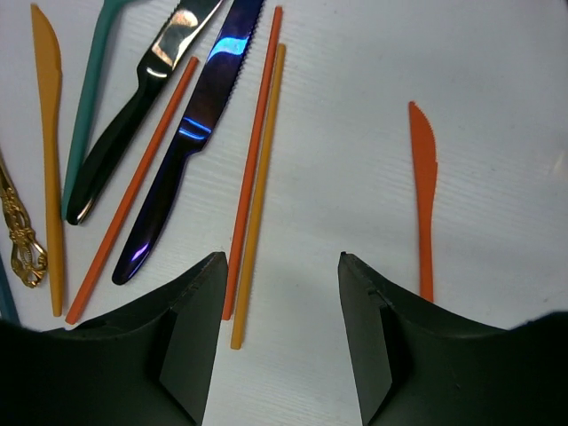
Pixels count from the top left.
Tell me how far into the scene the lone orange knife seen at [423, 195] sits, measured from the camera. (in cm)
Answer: The depth is 20.7 centimeters.
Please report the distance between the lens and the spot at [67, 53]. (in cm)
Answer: Maybe 20.1 centimeters.
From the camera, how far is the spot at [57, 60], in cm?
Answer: Maybe 20.1 centimeters.
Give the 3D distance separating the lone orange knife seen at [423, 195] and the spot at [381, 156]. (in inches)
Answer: They're about 1.4 inches apart.
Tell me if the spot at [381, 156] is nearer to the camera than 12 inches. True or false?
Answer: True
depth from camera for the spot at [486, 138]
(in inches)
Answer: 7.9 inches, roughly.
